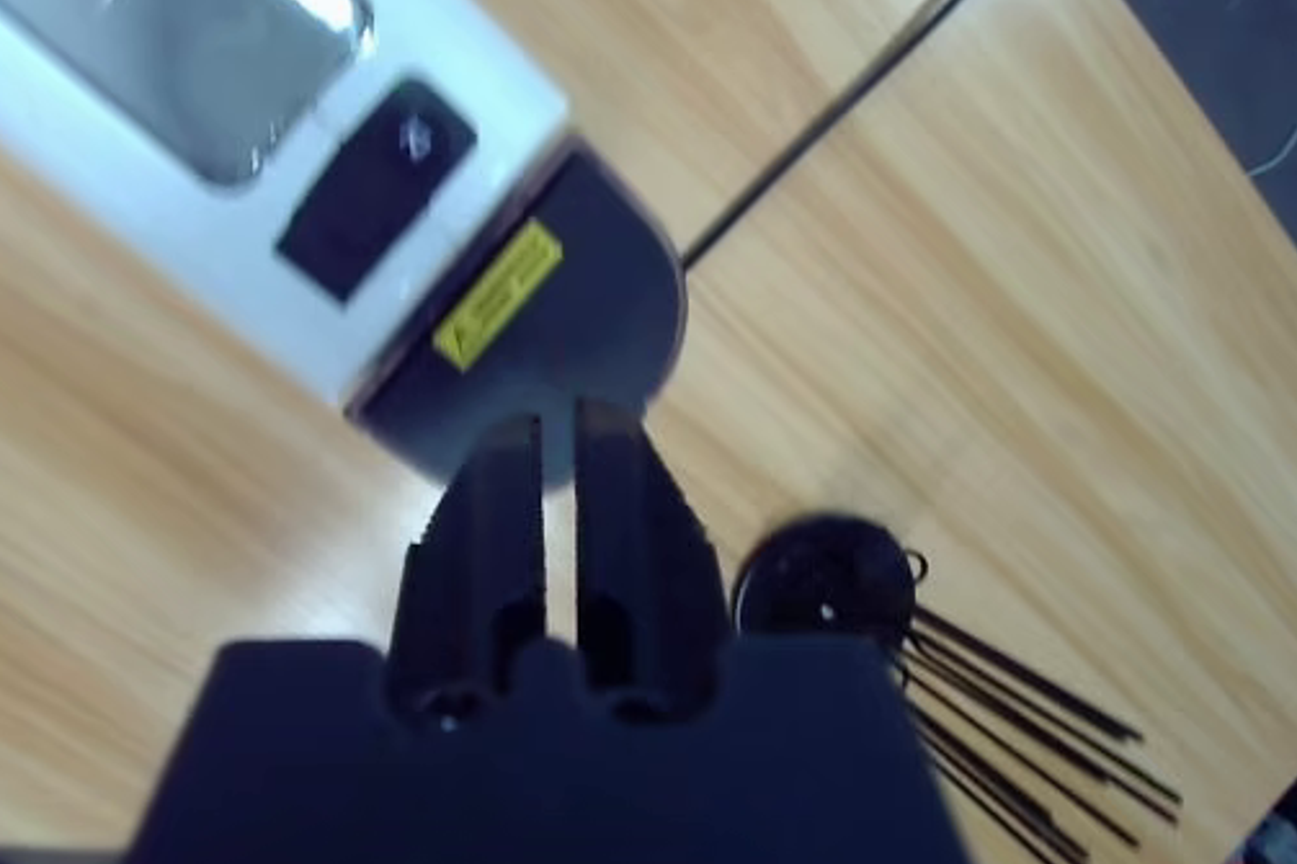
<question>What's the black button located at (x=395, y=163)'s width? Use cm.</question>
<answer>2 cm</answer>
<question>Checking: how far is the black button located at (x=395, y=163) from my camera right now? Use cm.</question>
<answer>16 cm</answer>
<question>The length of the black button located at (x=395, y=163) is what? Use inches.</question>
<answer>2 in</answer>
